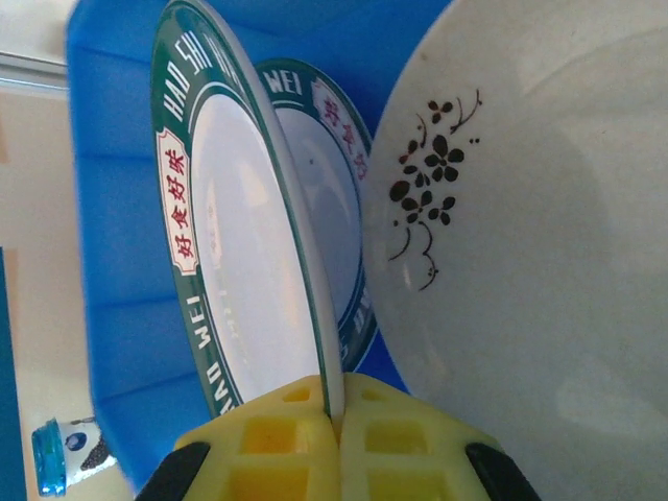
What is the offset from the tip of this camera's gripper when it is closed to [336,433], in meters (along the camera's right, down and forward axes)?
(-0.001, -0.004, -0.027)

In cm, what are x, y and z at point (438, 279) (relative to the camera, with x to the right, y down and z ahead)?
(3.6, 1.0, 14.0)

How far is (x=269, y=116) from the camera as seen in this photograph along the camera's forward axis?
0.077 m

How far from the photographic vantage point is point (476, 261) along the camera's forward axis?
0.131 meters

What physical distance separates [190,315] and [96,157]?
120 mm

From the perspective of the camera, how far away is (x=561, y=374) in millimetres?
114

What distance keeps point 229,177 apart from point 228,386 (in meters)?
0.103

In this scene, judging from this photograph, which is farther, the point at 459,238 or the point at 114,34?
the point at 114,34

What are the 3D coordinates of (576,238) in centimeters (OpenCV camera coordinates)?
(6.4, -0.3, 10.7)

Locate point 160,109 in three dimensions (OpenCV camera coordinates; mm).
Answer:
(-73, -60, 174)

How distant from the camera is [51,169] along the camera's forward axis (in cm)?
57.7

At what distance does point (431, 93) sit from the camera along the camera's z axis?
12.7 centimetres

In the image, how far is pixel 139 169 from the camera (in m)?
0.264

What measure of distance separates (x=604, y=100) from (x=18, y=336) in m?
0.703

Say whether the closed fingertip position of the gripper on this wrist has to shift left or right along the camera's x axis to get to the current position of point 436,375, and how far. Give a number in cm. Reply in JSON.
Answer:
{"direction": "right", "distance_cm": 3.4}

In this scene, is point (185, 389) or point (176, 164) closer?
point (176, 164)

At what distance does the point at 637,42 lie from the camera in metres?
0.090

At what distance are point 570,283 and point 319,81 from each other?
12.8cm

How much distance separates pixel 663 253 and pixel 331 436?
0.281 feet

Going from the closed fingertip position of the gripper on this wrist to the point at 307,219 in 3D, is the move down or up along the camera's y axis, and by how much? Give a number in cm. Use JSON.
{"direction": "up", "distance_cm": 3.9}

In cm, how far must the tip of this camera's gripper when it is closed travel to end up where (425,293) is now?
6.1

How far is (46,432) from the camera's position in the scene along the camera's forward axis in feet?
1.678

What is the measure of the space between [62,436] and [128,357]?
1.131 feet

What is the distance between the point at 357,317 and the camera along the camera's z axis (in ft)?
0.574

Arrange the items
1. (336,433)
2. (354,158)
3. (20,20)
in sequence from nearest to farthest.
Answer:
(336,433) < (354,158) < (20,20)

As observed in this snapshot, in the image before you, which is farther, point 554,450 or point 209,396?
point 209,396

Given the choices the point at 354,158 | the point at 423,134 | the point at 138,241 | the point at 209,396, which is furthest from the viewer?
the point at 138,241
